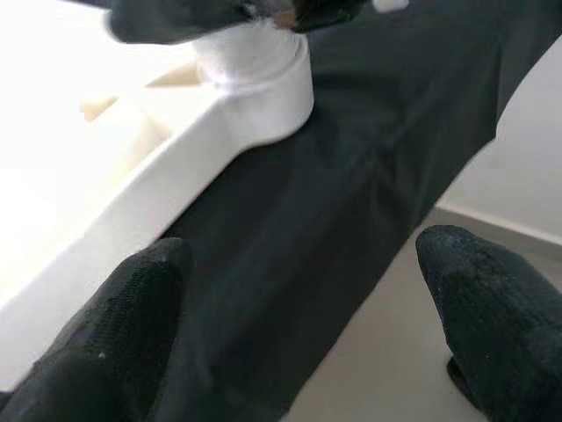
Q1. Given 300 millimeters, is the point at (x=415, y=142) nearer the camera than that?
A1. Yes

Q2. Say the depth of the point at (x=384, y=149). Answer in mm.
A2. Somewhere near 188 millimeters.

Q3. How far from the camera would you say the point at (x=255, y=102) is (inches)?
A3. Approximately 7.2 inches.

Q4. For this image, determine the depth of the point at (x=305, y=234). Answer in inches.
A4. I'd estimate 6.6 inches.

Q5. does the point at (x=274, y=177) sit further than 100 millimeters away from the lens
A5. Yes

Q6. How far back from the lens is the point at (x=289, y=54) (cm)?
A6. The camera is 17.3 centimeters from the point at (x=289, y=54).

